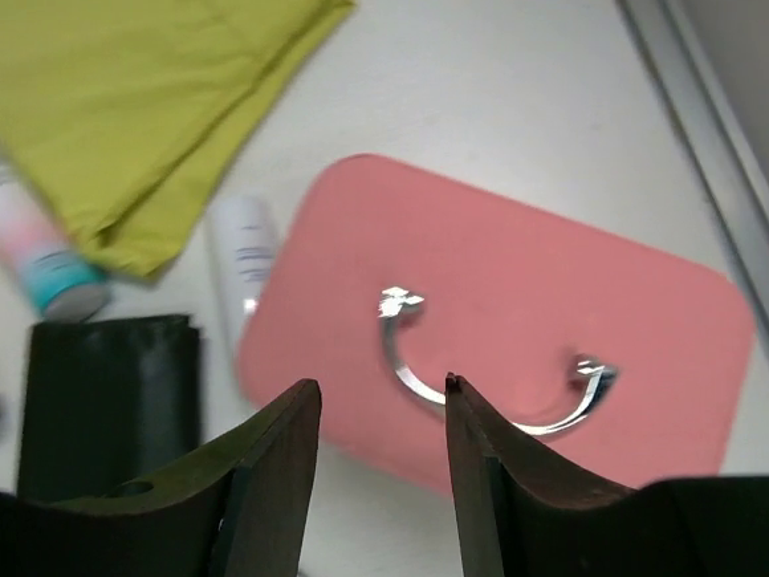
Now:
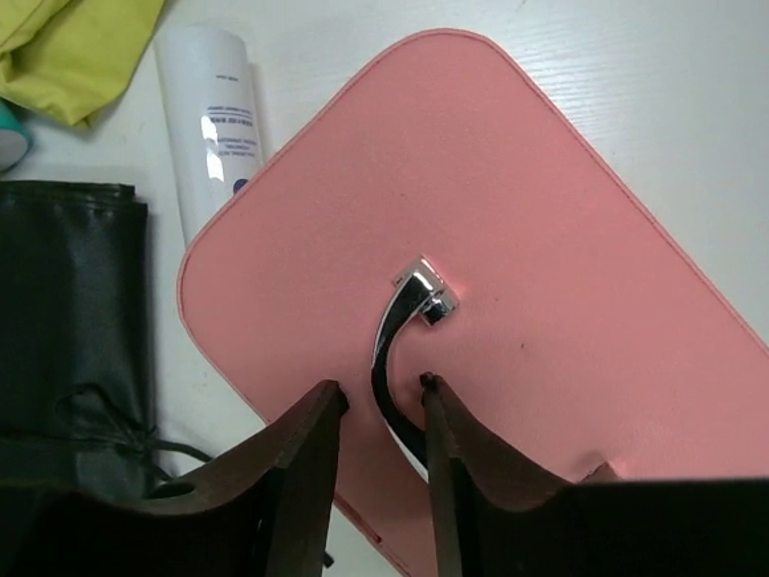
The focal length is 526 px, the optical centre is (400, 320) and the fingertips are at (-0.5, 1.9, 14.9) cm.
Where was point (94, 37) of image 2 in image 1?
[162, 215]
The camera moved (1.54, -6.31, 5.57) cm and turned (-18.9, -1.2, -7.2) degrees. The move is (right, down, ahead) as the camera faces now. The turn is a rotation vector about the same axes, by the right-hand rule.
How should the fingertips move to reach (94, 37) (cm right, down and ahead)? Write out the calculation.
Same point in image 1: (162, 215)
Lens distortion: small
With the camera's turn undone = (162, 215) rotated by (18.9, 1.2, 7.2) degrees = (171, -18)
Shift in x = 171 − 94 = 77 px
Pixels from centre = 171 − 400 = -229 px
Depth = (focal length × move right − pixels from centre × move ahead) ÷ shift = (526 × 1.54 − (-229) × 5.57) ÷ 77 = (810.04 − (-1275.53)) ÷ 77 = 2085.57 ÷ 77 = 27.1 cm
Right of the camera ≈ -16.0 cm
Down from the camera ≈ -14.8 cm
Offset = (right, down, depth) − fingertips = (-16.0, -14.8, 27.1) − (-0.5, 1.9, 14.9) = (-15.5, -16.7, 12.2) cm
Between the fingers? no
